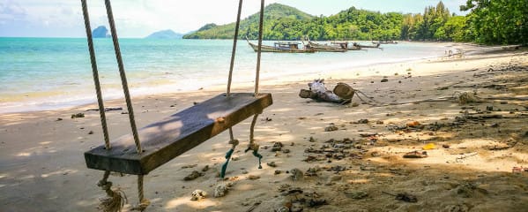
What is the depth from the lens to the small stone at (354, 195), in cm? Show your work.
Edges: (345, 195), (368, 193)
Physical span across the line of sight ≈ 18.1 cm
Span in pixels = sqrt((368 - 345)^2 + (195 - 193)^2) = 23 px
Focal length ≈ 360 px
Distance from the camera = focal length * physical span / span in pixels = 360 * 18.1 / 23 = 283.3 cm
